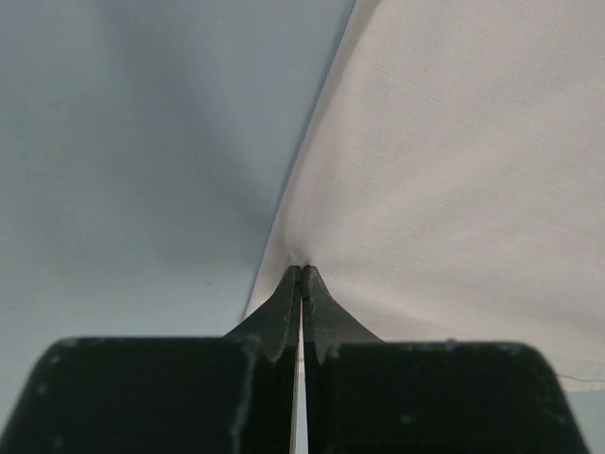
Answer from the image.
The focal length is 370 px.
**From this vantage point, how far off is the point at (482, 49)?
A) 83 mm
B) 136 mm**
B) 136 mm

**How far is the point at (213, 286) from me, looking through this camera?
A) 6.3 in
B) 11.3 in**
A) 6.3 in

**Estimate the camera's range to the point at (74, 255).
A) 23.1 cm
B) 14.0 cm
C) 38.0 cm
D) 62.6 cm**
B) 14.0 cm

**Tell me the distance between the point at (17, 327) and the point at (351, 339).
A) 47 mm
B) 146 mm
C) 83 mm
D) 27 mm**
B) 146 mm

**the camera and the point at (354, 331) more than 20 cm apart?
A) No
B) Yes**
A) No

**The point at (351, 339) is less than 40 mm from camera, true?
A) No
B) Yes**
A) No

